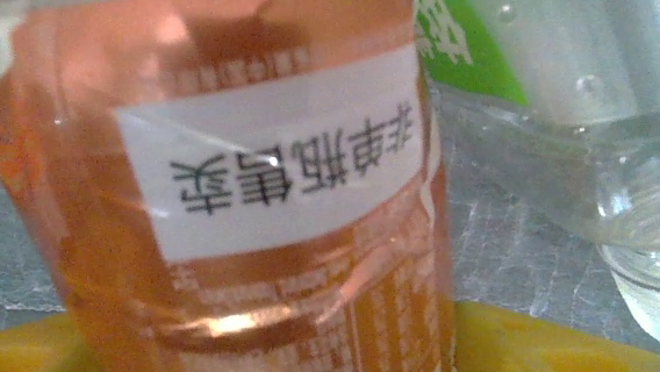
Operator: Tell me the end-effector-frame translation to the orange-brown labelled bottle near x=265, y=259.
Robot: Left by 0.4 cm, up by 3.6 cm, back by 2.5 cm.
